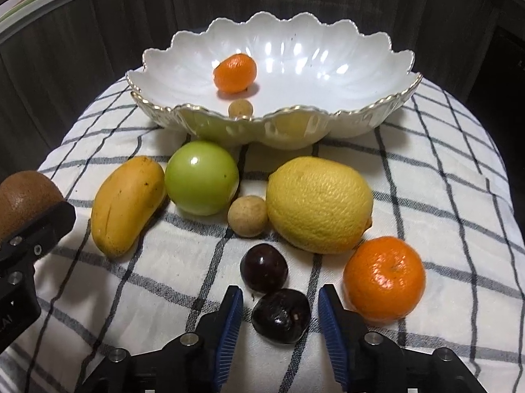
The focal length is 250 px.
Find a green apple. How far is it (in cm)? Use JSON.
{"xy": [201, 177], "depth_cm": 13.9}
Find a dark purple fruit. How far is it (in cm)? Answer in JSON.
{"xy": [281, 314], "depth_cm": 11.4}
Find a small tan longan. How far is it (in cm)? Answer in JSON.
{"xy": [241, 109], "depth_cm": 19.7}
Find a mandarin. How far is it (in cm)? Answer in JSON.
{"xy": [384, 277], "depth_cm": 11.3}
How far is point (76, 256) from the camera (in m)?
0.148
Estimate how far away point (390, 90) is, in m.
0.200
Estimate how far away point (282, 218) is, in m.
0.128
